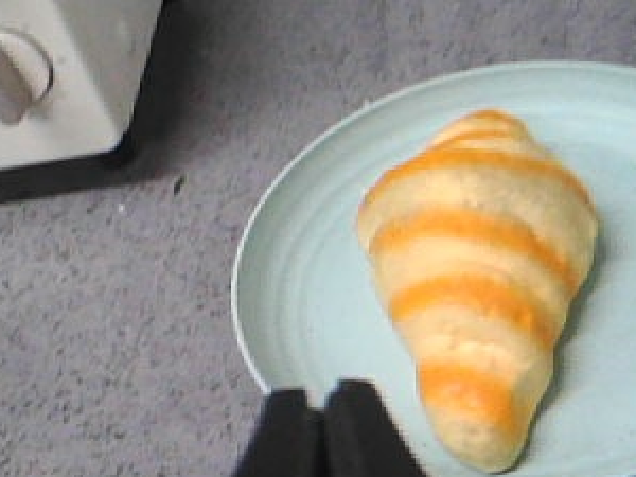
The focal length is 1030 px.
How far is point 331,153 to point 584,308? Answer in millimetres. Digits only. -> 122
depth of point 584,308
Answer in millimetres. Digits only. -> 358
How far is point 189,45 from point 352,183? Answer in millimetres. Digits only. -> 176
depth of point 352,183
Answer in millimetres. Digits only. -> 423
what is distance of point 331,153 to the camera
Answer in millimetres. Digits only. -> 423
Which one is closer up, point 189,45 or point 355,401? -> point 355,401
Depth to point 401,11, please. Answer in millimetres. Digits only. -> 529
